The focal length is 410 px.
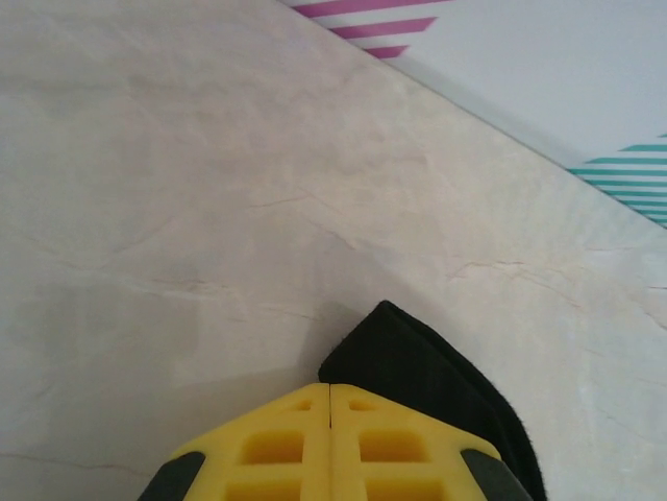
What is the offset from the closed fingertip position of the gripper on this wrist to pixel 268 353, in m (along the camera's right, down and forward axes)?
(-0.015, -0.011, 0.004)

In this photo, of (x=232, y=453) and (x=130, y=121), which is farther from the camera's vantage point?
(x=130, y=121)

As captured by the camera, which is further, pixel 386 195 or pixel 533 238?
pixel 533 238

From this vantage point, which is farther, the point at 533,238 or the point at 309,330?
the point at 533,238

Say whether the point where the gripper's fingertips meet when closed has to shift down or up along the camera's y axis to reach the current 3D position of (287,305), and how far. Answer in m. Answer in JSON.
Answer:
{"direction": "up", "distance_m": 0.022}

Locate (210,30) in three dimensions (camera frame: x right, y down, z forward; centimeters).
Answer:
(-2.9, -5.5, 10.0)

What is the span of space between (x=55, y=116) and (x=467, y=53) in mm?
105

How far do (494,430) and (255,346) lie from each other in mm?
59

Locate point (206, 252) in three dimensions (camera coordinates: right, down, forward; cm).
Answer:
(-2.8, 0.0, 9.3)

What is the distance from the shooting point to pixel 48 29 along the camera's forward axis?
85 mm

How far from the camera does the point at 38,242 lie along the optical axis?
0.261 feet

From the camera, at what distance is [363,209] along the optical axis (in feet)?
0.370

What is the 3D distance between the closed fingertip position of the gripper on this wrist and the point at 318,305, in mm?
24

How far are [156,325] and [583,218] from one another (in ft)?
0.499

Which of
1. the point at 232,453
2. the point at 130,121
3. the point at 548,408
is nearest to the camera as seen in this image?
the point at 232,453

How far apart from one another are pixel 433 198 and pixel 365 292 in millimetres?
38

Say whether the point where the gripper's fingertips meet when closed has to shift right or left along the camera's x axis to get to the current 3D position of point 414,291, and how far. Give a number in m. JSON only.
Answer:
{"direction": "right", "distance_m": 0.024}

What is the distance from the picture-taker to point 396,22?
11.1cm

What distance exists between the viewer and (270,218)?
101 mm

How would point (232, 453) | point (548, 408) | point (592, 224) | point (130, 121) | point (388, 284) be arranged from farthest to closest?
point (592, 224) → point (548, 408) → point (388, 284) → point (130, 121) → point (232, 453)

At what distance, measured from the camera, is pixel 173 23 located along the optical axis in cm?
9.7

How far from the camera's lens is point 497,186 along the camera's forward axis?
136 millimetres

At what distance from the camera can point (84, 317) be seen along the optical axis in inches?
3.20

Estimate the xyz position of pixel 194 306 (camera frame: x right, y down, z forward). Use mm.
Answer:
(-30, 12, 91)

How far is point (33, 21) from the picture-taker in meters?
0.084

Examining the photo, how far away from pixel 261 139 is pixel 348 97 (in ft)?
0.099

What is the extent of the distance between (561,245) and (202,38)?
5.28 inches
